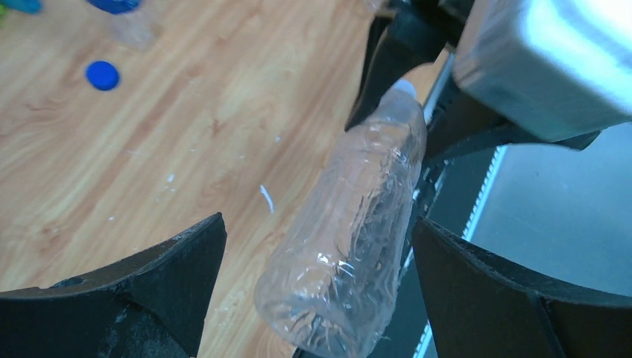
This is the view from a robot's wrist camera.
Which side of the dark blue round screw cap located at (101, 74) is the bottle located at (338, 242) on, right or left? right
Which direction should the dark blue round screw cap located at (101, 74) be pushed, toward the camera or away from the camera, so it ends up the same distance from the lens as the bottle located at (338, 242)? toward the camera
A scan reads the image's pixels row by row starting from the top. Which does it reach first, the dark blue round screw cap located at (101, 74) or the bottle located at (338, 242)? the dark blue round screw cap
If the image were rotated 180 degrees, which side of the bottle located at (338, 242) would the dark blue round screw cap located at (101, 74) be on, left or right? right
